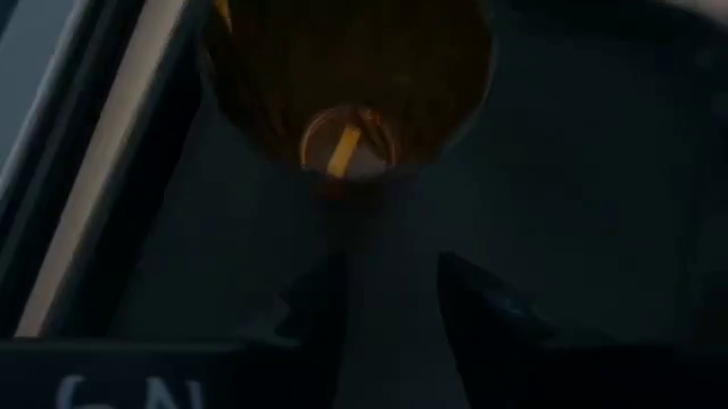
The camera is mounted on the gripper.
Q: I need the actual distance from point x=521, y=96 to point x=270, y=324, not the on-screen one. [cm]
A: 20.3 cm
Q: Point x=27, y=191 or point x=600, y=256, which one's closer?
A: The nearer one is point x=27, y=191.
Q: If I'm looking through this camera, how far away is point x=112, y=58 in cm?
A: 19.0 cm from the camera.
Q: Find the distance between point x=600, y=256 and point x=496, y=314. [cm]
A: Close to 16.8 cm.
Q: How much further from the lens than point x=270, y=324 is point x=366, y=245 in cm?
A: Point x=366, y=245 is farther by 13.2 cm.
